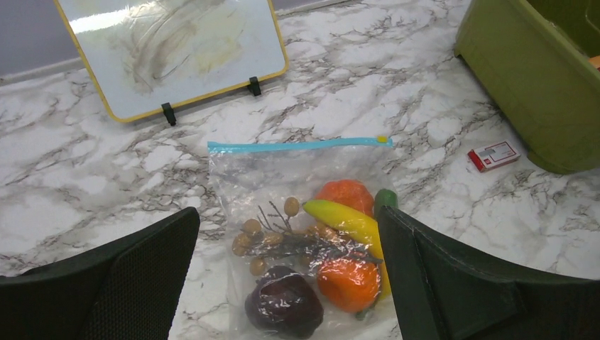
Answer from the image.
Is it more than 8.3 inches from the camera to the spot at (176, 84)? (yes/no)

yes

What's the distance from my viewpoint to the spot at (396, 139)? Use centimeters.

approximately 49.9 centimeters

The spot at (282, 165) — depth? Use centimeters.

approximately 46.9 centimeters

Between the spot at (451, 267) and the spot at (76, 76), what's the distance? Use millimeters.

approximately 670 millimeters

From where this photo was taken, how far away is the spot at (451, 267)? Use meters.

approximately 0.080 meters

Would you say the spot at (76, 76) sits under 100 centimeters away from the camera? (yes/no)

yes

